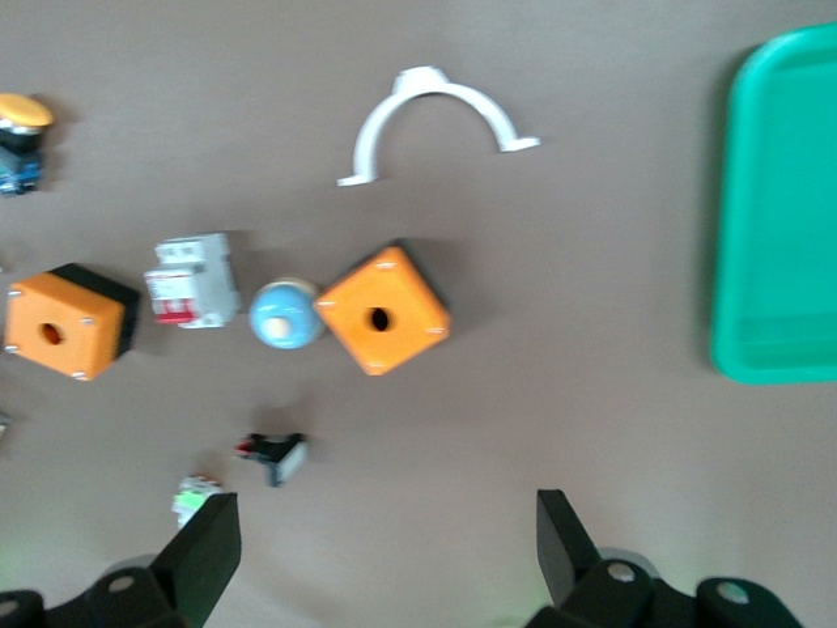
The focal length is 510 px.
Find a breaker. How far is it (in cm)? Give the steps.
Location: (192, 293)
Edge pixels: (181, 238), (201, 327)
Size in the image = √((201 − 181)² + (327 − 238)²) = 91 px
Physical size ≈ 7.6 cm
Depth = focal length × physical size ÷ size in the image = 510 × 7.6 ÷ 91 = 42.6 cm
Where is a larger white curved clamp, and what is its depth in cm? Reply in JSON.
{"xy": [416, 81], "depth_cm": 37.6}
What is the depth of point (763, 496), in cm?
49.5
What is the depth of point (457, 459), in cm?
52.0
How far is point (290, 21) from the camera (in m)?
0.380
